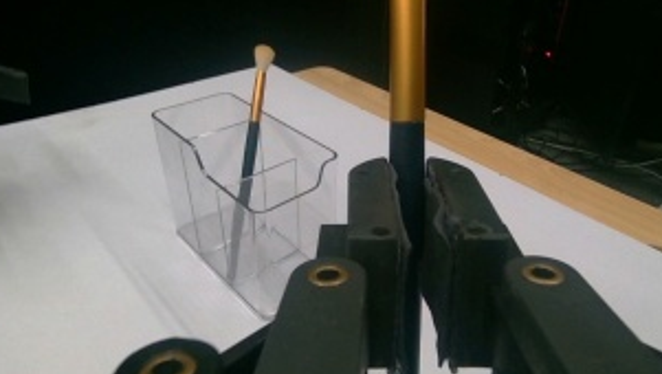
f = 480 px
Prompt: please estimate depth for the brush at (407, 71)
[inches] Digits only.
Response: 3.2

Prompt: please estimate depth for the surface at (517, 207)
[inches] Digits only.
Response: 16.3

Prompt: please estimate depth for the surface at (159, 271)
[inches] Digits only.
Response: 13.8

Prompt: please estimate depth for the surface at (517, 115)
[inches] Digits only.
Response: 74.6

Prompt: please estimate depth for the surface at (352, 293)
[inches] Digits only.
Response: 2.5

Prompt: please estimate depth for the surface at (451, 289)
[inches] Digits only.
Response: 3.0

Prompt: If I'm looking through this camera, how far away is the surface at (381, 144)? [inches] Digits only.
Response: 20.2

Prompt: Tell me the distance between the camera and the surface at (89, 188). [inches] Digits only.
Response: 17.3

